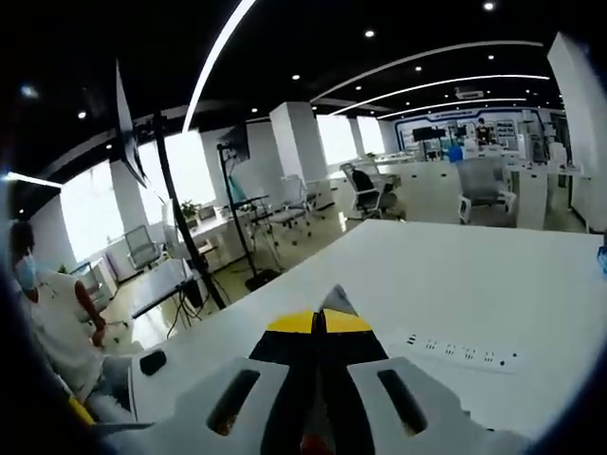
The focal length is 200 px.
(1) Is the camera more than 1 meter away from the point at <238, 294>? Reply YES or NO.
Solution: YES.
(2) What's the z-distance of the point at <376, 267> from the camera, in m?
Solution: 0.59
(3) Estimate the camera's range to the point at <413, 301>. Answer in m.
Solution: 0.40
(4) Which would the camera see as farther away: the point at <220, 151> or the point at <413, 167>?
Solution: point at <413, 167>
